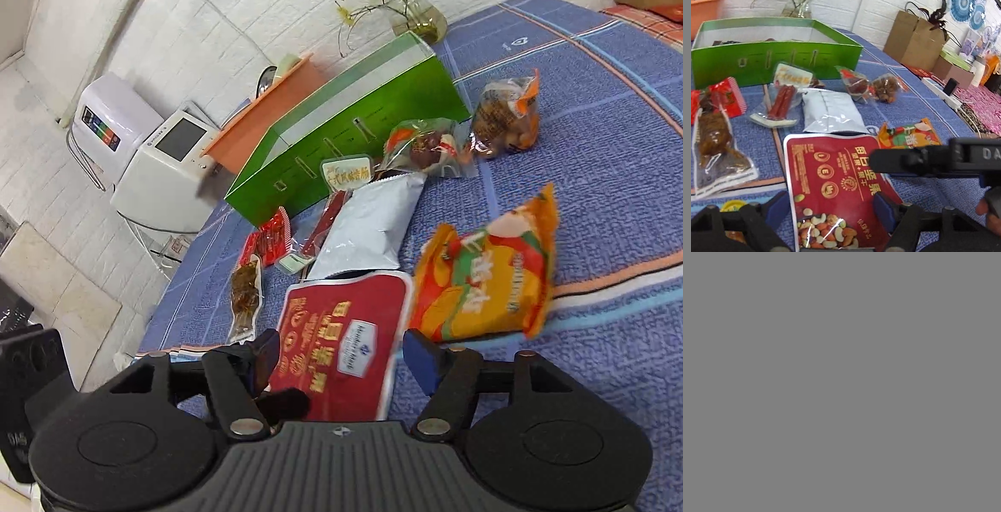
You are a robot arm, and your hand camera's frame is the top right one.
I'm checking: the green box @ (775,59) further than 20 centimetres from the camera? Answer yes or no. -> yes
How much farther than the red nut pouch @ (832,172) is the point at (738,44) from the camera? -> 4.1 centimetres
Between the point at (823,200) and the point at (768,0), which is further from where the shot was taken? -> the point at (768,0)
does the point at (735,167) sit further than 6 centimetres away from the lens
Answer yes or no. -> yes
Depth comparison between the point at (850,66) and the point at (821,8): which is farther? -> the point at (821,8)
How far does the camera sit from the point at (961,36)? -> 110.0 centimetres
